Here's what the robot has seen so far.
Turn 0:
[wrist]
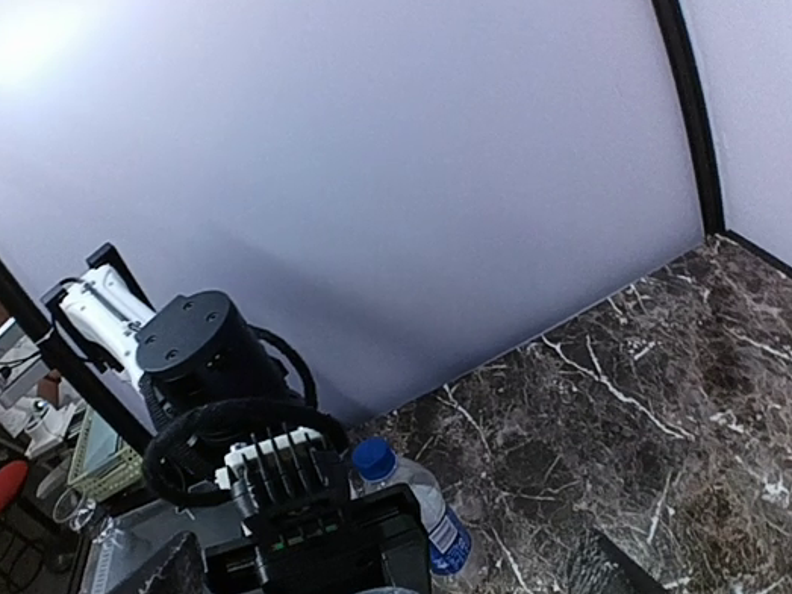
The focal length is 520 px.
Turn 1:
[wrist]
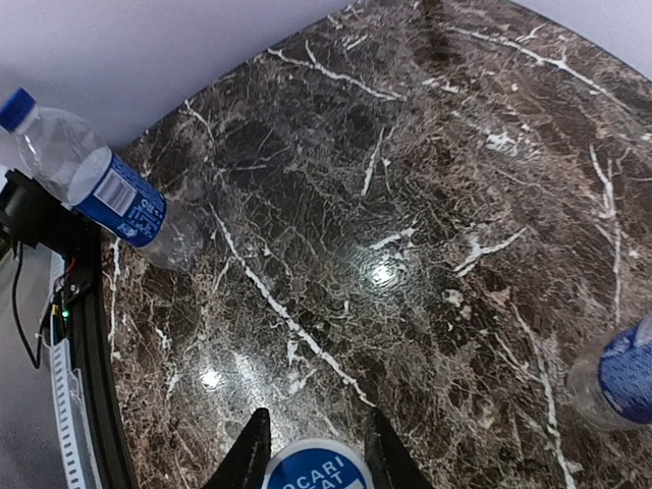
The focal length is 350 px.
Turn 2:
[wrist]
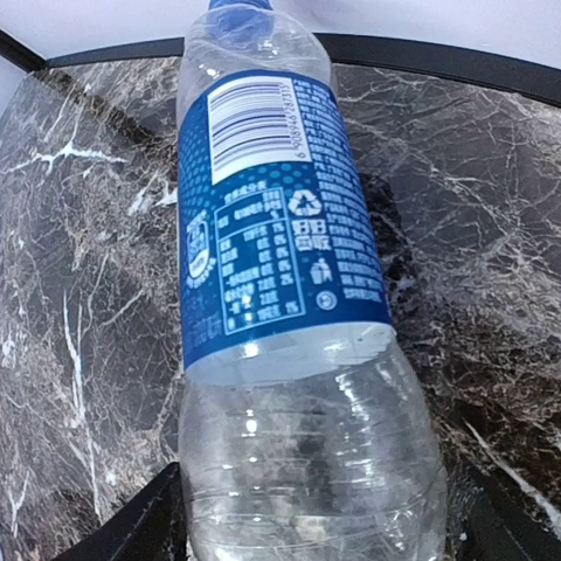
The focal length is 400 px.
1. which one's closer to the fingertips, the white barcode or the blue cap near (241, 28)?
the white barcode
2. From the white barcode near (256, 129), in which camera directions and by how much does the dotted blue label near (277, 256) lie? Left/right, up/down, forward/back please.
right: 0.3 inches, down: 1.2 inches, back: 0.4 inches
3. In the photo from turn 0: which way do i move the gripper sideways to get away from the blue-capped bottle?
left
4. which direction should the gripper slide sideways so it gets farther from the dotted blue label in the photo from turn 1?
right
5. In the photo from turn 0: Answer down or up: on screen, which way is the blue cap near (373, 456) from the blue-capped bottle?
up
